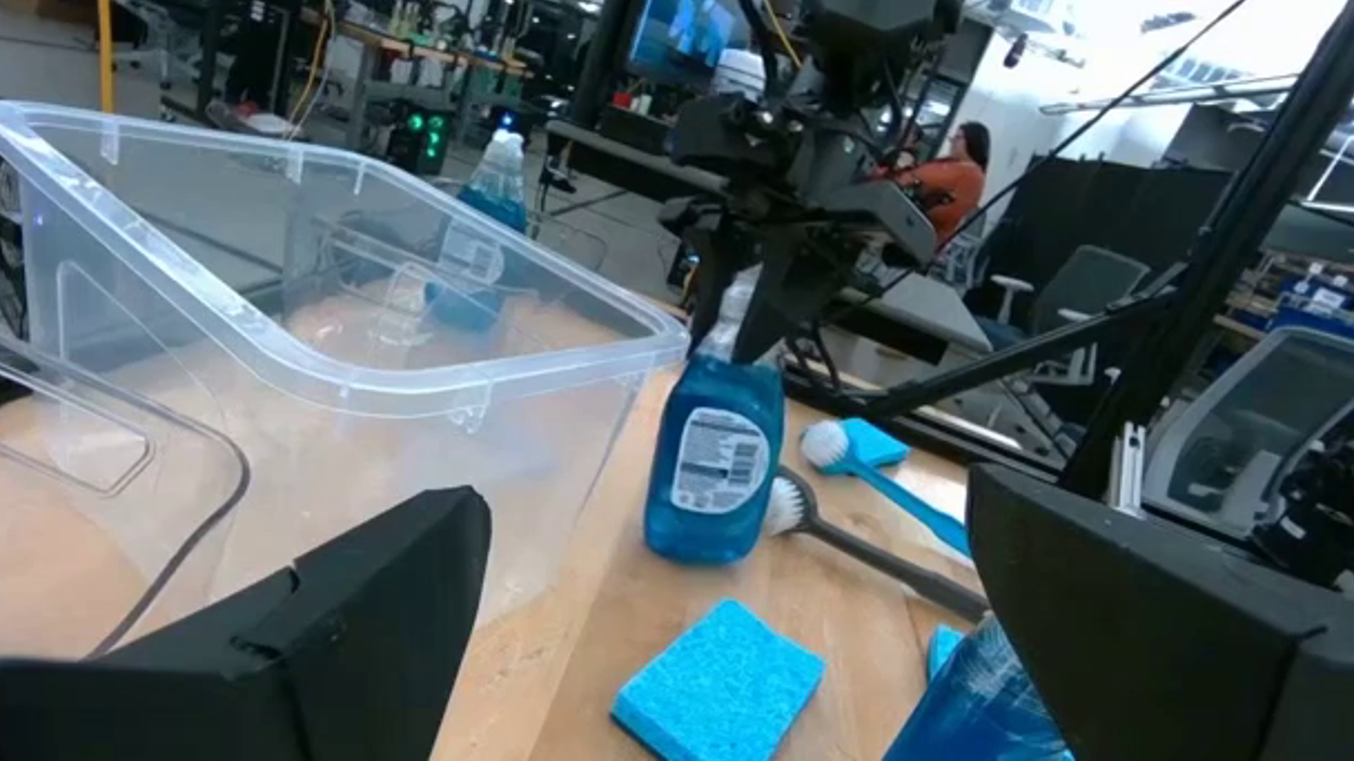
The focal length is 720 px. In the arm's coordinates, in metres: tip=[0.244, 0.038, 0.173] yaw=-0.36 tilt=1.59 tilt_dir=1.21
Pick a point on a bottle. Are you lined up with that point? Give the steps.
Bottle: at (720, 430)
Spot straight below the gripper: below the picture
Offset right in the picture ~ 0.058 m
Offset up in the picture ~ 0.259 m
Picture right, in the arm's axes = (cos(yaw), sin(yaw)) = (cos(-0.36), sin(-0.36)) = (0.936, -0.352)
Picture up, in the arm's axes = (-sin(yaw), cos(yaw)) = (0.352, 0.936)
Move = offset right * picture right + offset up * picture up = 0.058 * (0.936, -0.352) + 0.259 * (0.352, 0.936) = (0.145, 0.222) m
Target = tip + move = (0.244, 0.038) + (0.145, 0.222) = (0.389, 0.260) m
Length of the move = sqrt(0.145**2 + 0.222**2) = 0.265 m
Lined up (within 0.02 m)? 0.265 >= 0.02, so no
